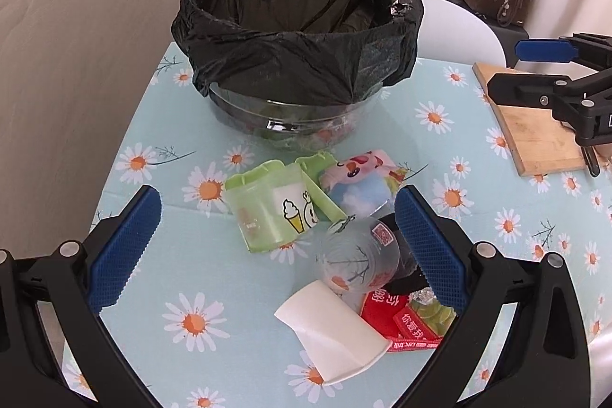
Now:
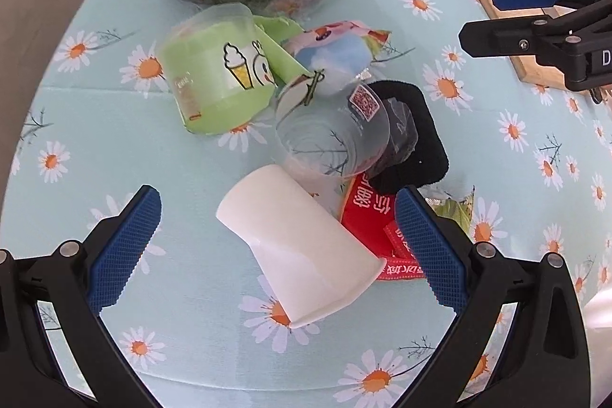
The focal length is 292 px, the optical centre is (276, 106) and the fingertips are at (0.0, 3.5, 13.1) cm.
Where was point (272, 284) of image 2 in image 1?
[311, 356]
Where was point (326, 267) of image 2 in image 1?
[350, 345]
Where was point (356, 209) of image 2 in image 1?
[373, 303]
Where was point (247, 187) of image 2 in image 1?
[298, 296]
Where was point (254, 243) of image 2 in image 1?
[299, 330]
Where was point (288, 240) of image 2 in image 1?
[323, 328]
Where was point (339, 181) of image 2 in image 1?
[362, 287]
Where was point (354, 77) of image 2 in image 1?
[376, 209]
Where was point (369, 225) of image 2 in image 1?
[382, 315]
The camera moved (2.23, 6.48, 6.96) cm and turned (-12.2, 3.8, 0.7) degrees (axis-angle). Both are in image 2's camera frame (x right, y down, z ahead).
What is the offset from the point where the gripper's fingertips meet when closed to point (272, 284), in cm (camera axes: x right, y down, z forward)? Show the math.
In image 1: (311, 356)
Lens distortion: too large to triangulate
Estimated depth: about 13.8 cm
Right of the camera: about -0.2 cm
Down from the camera: about 9.7 cm
Offset = (right, down, depth) - fingertips = (-0.2, 9.7, 13.8) - (0.0, 3.5, 13.1) = (-0.2, 6.2, 0.7) cm
Between the fingers? no
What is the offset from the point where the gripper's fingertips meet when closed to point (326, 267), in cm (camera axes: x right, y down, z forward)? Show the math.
In image 1: (350, 345)
Lens distortion: too large to triangulate
Estimated depth: about 12.2 cm
Right of the camera: about 2.4 cm
Down from the camera: about 7.7 cm
Offset = (right, down, depth) - fingertips = (2.4, 7.7, 12.2) - (0.0, 3.5, 13.1) = (2.4, 4.2, -0.9) cm
Between the fingers? no
